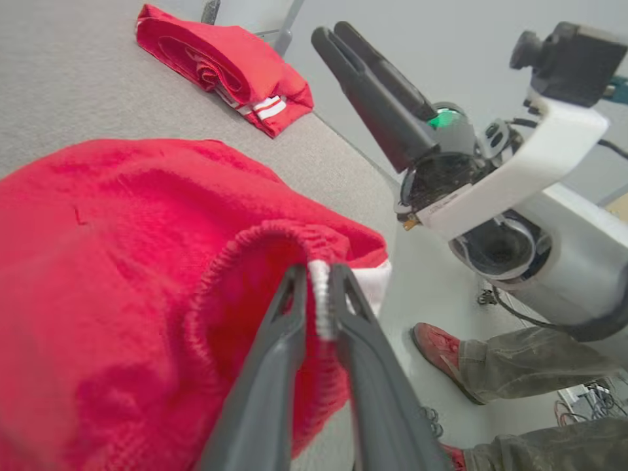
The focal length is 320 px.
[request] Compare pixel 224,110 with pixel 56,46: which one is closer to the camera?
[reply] pixel 56,46
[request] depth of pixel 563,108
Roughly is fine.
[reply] 13 cm
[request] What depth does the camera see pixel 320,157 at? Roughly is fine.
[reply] 42 cm
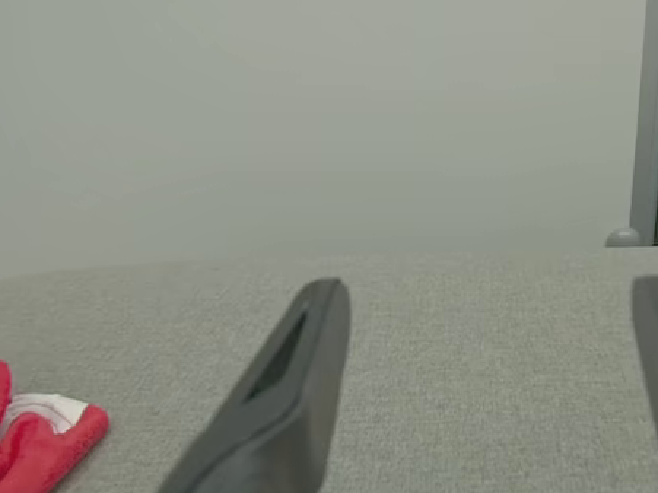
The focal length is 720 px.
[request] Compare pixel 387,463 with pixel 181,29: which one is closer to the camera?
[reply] pixel 387,463
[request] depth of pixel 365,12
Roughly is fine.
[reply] 75 cm
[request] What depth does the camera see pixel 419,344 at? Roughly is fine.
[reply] 38 cm
